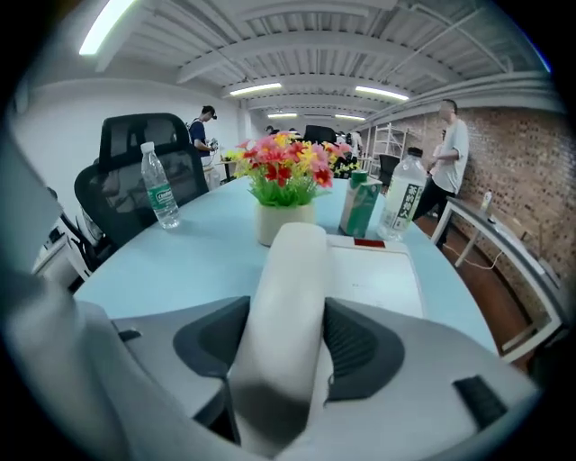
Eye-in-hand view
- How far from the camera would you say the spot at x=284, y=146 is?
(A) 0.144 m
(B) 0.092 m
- (A) 0.144 m
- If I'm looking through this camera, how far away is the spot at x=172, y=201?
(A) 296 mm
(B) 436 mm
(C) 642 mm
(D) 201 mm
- (A) 296 mm
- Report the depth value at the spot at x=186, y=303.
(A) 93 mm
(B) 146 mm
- (B) 146 mm
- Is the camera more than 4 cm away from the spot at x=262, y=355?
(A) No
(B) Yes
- (B) Yes
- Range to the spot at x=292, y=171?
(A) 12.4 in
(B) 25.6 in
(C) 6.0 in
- (C) 6.0 in
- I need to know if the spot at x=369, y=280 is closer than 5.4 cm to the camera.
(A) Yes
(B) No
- (B) No
